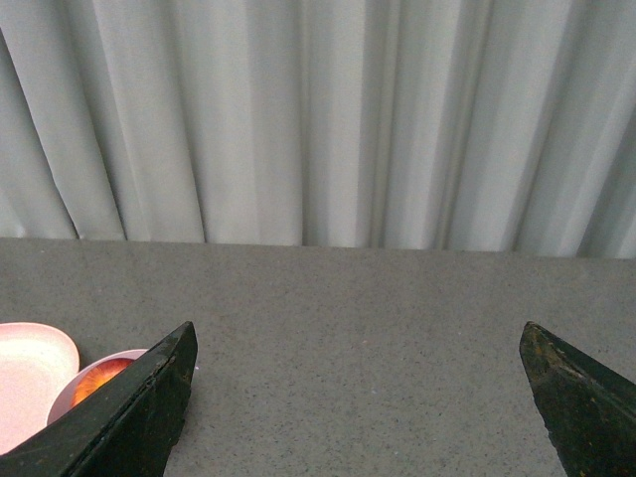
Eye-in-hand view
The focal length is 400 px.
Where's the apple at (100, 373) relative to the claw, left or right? left
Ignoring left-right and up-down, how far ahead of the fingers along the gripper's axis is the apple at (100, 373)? 19.4 centimetres
